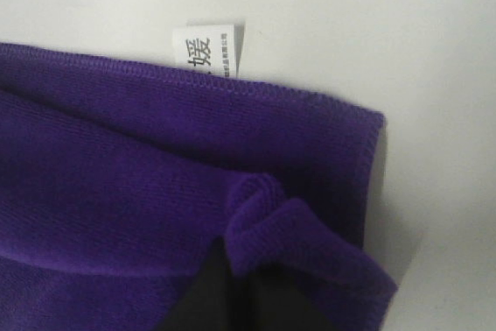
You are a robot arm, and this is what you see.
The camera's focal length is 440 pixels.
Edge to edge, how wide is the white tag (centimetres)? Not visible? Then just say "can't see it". ~1.6 centimetres
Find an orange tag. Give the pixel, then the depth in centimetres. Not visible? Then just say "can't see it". can't see it
